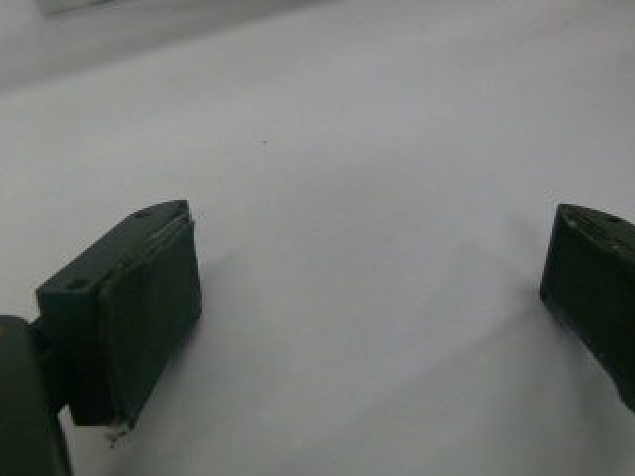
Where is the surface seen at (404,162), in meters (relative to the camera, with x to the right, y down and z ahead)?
(0.026, -0.022, 0.127)

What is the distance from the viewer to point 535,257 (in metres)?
0.108

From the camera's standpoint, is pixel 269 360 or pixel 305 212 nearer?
pixel 269 360

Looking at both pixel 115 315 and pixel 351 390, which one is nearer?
pixel 115 315

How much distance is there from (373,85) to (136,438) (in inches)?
4.77

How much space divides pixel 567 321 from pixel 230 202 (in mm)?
87

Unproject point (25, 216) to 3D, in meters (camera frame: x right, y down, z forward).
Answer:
(-0.077, -0.006, 0.119)

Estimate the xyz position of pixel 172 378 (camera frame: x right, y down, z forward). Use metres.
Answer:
(-0.031, 0.030, 0.094)

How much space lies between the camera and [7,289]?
0.353 ft

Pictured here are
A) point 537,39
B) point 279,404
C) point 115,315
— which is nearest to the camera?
point 115,315

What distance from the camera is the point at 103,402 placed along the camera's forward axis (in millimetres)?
64

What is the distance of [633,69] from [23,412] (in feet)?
0.638

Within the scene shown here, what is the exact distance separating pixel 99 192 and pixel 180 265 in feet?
0.183

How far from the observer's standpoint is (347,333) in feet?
0.323

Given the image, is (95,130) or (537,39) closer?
(95,130)

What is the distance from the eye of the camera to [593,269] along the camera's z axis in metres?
0.074

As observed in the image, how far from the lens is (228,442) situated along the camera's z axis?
3.43 inches

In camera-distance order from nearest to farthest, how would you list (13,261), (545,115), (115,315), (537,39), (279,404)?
(115,315)
(279,404)
(13,261)
(545,115)
(537,39)

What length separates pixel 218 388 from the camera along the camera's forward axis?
93 mm

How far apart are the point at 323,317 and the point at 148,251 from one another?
44mm

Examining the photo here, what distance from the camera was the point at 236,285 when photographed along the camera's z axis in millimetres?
106

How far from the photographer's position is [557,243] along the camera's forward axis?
8.5 cm
